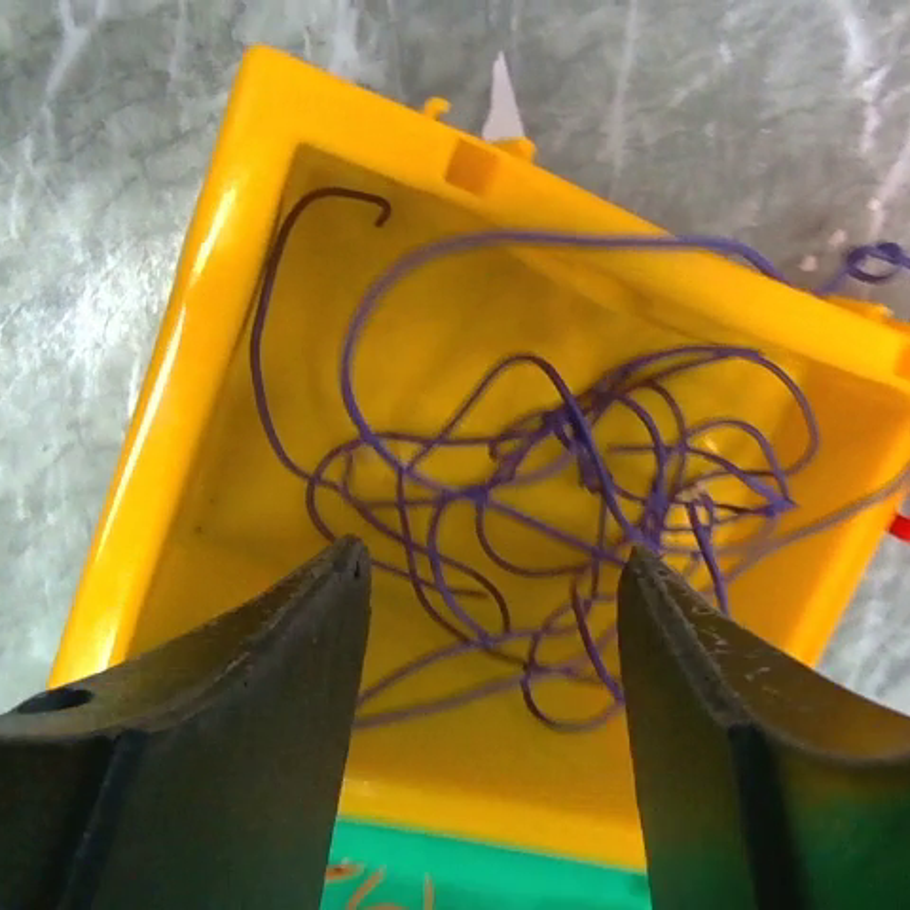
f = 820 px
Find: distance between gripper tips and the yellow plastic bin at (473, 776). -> about 1.9 in
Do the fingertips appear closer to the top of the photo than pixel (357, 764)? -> yes
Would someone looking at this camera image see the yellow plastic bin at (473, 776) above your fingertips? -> no
